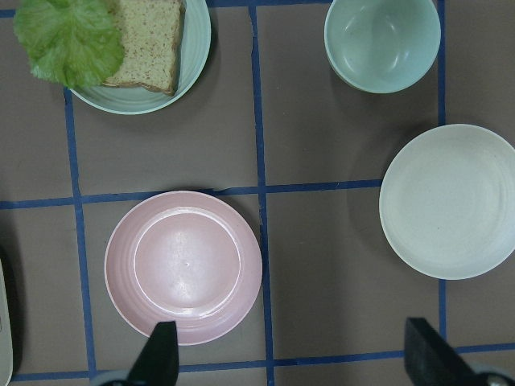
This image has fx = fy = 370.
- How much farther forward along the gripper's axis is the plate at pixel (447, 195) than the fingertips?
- 13.5 in
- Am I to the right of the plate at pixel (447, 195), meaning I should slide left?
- No
